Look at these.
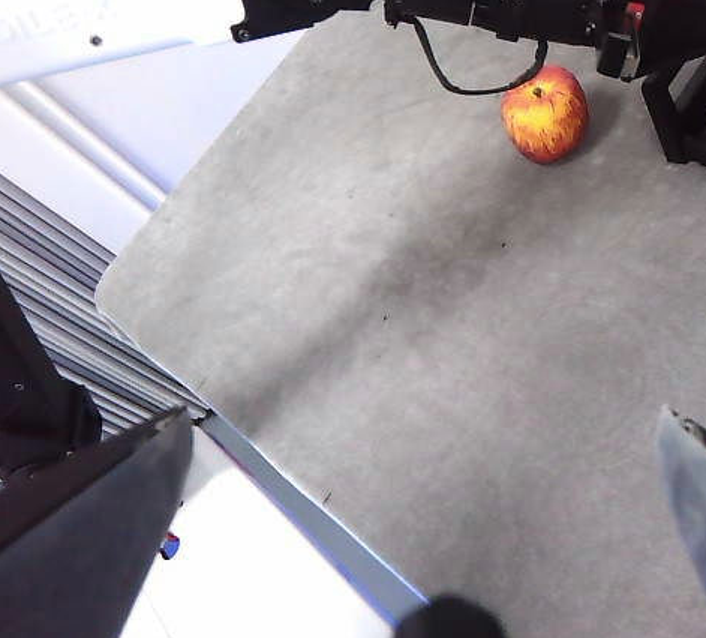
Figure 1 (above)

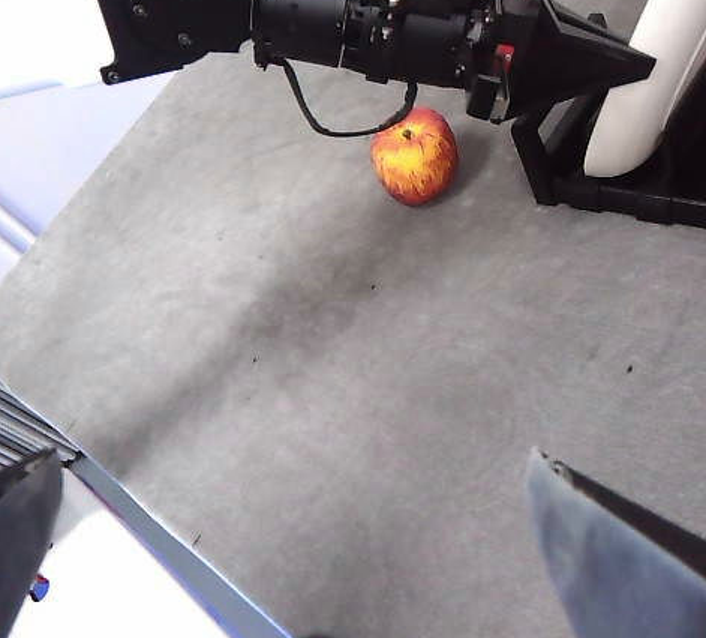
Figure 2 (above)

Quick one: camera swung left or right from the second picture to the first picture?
left
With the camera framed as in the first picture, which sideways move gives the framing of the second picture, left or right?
right
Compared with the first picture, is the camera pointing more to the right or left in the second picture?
right
